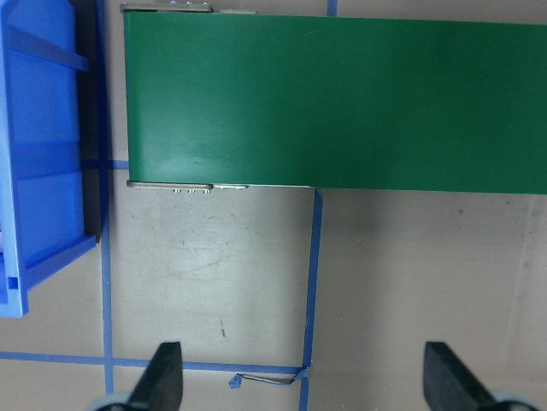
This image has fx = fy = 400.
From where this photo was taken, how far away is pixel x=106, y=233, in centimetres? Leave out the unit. 45.2
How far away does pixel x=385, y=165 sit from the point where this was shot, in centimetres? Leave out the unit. 36.9
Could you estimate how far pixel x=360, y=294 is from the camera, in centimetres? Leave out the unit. 46.4
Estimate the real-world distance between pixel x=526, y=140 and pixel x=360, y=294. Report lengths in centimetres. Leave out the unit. 23.2
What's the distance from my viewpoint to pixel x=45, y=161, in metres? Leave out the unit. 0.362
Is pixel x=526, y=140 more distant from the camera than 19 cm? Yep.
